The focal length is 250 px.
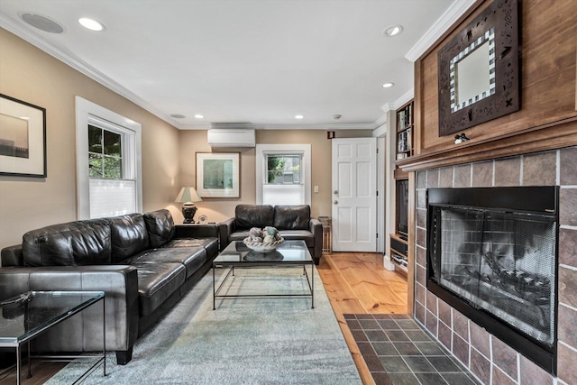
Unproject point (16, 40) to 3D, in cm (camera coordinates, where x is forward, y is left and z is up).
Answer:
(186, 201, 113)

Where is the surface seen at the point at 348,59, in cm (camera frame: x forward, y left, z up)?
(232, -55, 122)

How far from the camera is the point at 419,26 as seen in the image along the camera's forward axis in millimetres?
1845

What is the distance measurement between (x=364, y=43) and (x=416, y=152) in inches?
39.9

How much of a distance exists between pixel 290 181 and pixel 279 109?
1.45 metres

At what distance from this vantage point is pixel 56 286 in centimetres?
157

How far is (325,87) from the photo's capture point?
9.74ft

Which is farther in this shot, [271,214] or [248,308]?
[271,214]

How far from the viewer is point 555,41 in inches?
42.5

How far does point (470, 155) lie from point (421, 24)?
1.09 metres

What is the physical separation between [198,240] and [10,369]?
1948 millimetres

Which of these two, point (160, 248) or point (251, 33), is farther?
point (160, 248)

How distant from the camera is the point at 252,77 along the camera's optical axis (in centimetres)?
269

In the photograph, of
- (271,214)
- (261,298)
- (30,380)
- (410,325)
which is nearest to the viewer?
(30,380)

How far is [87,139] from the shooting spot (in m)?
2.54

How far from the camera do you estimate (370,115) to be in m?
4.12

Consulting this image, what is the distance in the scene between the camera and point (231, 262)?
2.30 m

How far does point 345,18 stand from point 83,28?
193 cm

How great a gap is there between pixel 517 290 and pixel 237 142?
407 cm

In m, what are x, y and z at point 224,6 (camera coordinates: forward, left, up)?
(1.63, 0.42, 1.20)

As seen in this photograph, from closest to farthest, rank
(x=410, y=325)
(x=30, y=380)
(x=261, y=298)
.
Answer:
(x=30, y=380)
(x=410, y=325)
(x=261, y=298)

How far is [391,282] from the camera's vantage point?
308cm

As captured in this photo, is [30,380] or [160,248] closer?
[30,380]
